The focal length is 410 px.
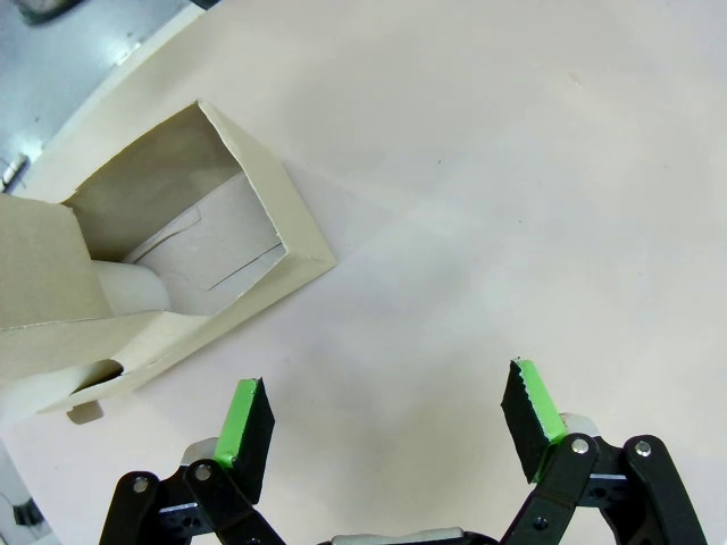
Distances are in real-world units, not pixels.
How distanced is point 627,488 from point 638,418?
18.1 cm

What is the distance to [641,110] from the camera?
222mm

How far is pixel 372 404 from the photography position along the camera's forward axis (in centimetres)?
23.8

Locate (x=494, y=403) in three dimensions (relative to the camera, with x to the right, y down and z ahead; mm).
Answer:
(78, 74, 228)

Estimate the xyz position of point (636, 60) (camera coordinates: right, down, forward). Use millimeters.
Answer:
(200, -159, 223)

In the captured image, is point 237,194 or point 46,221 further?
point 237,194

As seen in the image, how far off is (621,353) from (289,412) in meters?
0.212

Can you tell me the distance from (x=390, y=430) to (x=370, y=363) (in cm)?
4.3

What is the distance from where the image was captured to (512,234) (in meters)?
0.232

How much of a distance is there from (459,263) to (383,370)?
3.02 inches

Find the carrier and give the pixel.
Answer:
(267, 217)

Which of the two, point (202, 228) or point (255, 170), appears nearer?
point (255, 170)

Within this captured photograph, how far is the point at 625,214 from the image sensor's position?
222 millimetres

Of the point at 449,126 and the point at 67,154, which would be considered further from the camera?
the point at 67,154

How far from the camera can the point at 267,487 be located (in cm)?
24.5

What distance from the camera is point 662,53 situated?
219 millimetres

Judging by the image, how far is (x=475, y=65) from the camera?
24.0 cm

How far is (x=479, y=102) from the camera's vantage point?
238 millimetres
